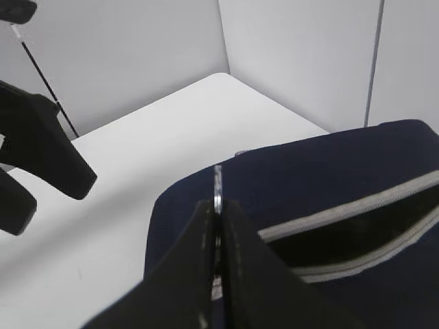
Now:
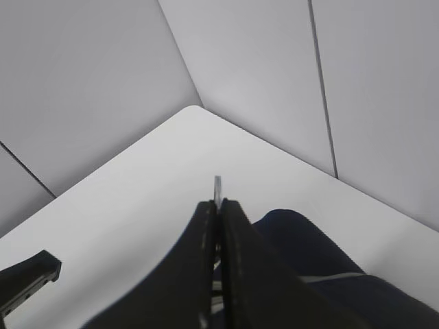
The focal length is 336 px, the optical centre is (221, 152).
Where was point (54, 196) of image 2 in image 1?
[77, 135]
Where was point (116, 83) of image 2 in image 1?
[157, 36]
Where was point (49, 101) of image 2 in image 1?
[92, 40]
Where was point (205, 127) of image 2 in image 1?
[234, 93]
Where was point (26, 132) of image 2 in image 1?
[65, 66]
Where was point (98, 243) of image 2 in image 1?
[126, 179]
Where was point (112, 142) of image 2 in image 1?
[140, 94]
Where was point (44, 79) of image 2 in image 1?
[93, 18]
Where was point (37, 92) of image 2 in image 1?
[84, 29]
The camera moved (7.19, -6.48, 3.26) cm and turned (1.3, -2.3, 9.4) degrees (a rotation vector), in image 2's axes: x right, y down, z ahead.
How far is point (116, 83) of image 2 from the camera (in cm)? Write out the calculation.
In image 1: (157, 36)
Lens distortion: small
Corrected for the turn = (157, 36) rotated by (-1.3, 2.3, -9.4) degrees = (154, 56)
Disparity in x = 154 - 116 = 38 px
Pixels from centre = 154 - 221 = -67 px
Depth = (focal length × move right - pixels from centre × move ahead) / disparity = (336 × 7.19 - (-67) × 3.26) / 38 = (2415.84 - (-218.42)) / 38 = 2634.26 / 38 = 69.3 cm
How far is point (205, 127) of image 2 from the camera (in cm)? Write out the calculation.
In image 1: (234, 93)
Lens distortion: small
Corrected for the turn = (234, 93) rotated by (-1.3, 2.3, -9.4) degrees = (238, 98)
Disparity in x = 238 - 205 = 33 px
Pixels from centre = 238 - 221 = 17 px
Depth = (focal length × move right - pixels from centre × move ahead) / disparity = (336 × 7.19 - 17 × 3.26) / 33 = (2415.84 - 55.42) / 33 = 2360.42 / 33 = 71.5 cm
